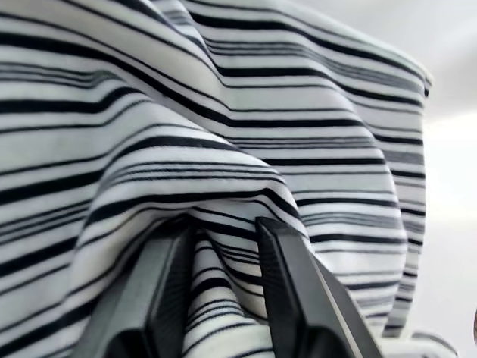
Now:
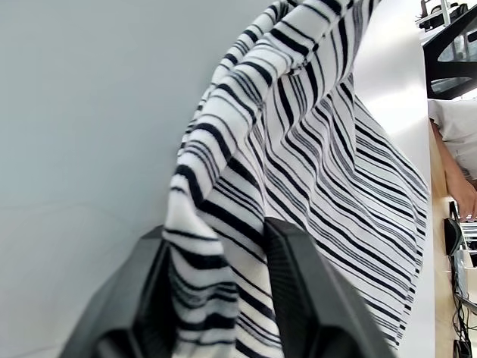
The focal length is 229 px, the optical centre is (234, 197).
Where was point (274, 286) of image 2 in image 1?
on the gripper
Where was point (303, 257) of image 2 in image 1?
on the gripper
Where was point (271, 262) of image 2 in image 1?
on the gripper
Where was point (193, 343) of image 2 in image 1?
out of view
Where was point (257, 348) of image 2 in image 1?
out of view
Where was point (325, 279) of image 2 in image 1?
on the gripper
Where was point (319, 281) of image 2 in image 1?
on the gripper
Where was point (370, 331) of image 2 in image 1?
on the gripper
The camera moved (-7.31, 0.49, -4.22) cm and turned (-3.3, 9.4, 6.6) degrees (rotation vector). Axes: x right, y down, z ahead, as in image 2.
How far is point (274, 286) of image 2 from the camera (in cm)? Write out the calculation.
Same point in image 1: it moves with the camera, so can't triangulate
Depth by eye ~ 7.5 cm
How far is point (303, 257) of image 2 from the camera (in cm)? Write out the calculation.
Same point in image 1: it moves with the camera, so can't triangulate
Depth by eye ~ 6.7 cm
